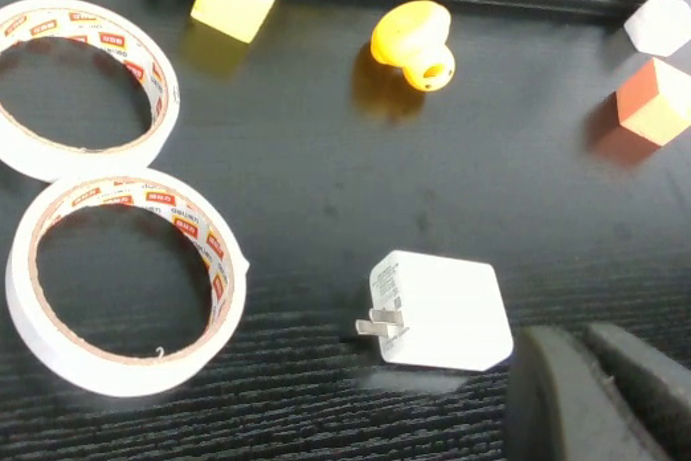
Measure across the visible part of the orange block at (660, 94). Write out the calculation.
Real size: about 5.4 cm
Endpoints: (639, 135), (675, 68)
Apparent size = sqrt((675 - 639)^2 + (135 - 68)^2) = 76 px
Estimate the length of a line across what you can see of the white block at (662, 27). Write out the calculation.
Real size: about 4.3 cm
Endpoints: (644, 4), (678, 46)
Apparent size = sqrt((678 - 644)^2 + (46 - 4)^2) = 54 px
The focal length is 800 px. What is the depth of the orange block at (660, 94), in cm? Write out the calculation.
Distance = focal length * real size / apparent size = 800 * 5.4 / 76 = 56.8 cm
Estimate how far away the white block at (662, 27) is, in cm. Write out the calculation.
Distance = focal length * real size / apparent size = 800 * 4.3 / 54 = 63.7 cm
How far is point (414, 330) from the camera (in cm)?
35.5
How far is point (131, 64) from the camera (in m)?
0.407
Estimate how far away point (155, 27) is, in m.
0.438
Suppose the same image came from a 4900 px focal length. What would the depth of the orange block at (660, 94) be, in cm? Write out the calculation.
Distance = focal length * real size / apparent size = 4900 * 5.4 / 76 = 348.2 cm
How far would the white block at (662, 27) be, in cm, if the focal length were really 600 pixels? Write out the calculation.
Distance = focal length * real size / apparent size = 600 * 4.3 / 54 = 47.8 cm
